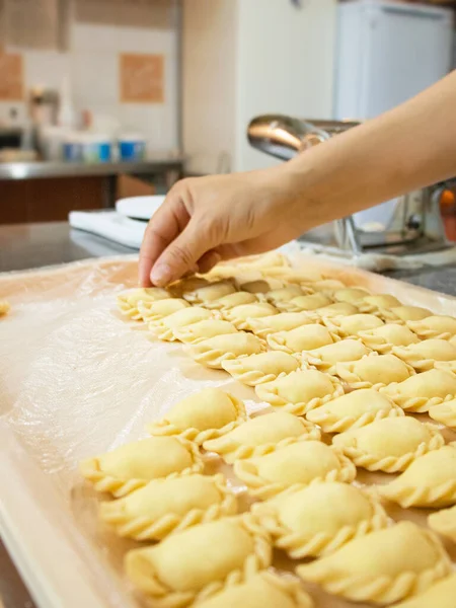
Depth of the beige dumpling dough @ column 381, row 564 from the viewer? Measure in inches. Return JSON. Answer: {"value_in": 20.3}
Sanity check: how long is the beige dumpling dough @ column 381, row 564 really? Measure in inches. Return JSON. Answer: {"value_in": 2.9}
